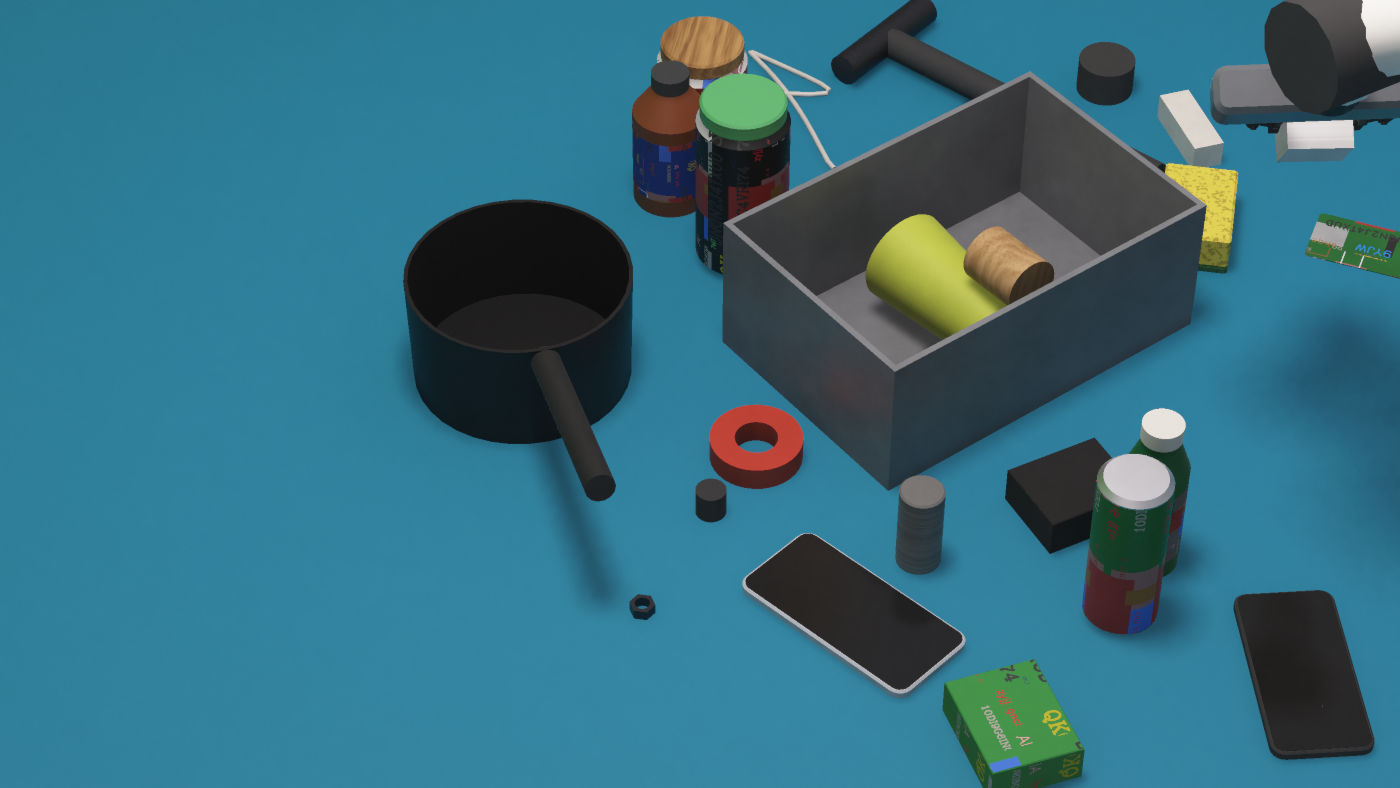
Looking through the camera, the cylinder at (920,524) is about 8 feet away.
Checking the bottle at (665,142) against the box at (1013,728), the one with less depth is the box.
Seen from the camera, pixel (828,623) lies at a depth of 8 feet.
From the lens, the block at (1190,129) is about 9 feet away.
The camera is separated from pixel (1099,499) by 7 feet.
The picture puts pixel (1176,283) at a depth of 8 feet.
